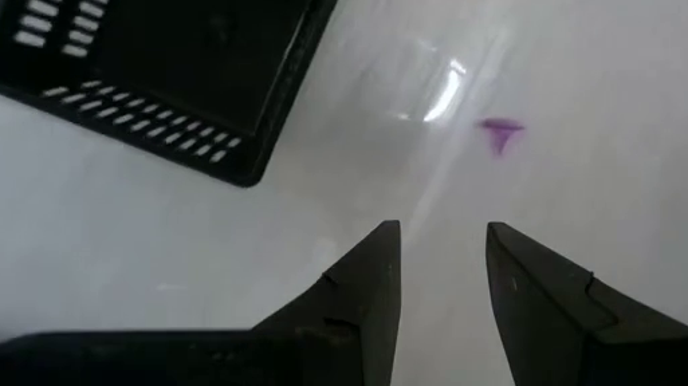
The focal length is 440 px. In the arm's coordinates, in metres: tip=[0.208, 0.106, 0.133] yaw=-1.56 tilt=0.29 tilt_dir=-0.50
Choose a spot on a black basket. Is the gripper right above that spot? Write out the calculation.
Black basket: at (54, 34)
Spot straight below the gripper: (390, 175)
Offset right in the picture ≈ -0.147 m
Offset up in the picture ≈ 0.070 m
Picture right, in the arm's axes = (cos(yaw), sin(yaw)) = (cos(-1.56), sin(-1.56)) = (0.011, -1.000)
Picture up, in the arm's axes = (-sin(yaw), cos(yaw)) = (1.000, 0.011)
Move = offset right · picture right + offset up · picture up = -0.147 · (0.011, -1.000) + 0.070 · (1.000, 0.011) = (0.068, 0.148) m
Target = tip + move = (0.208, 0.106) + (0.068, 0.148) = (0.276, 0.254) m
Length of the move = √(0.068² + 0.148²) = 0.163 m
Lined up (within 0.02 m)? 0.163 ≥ 0.02, so no
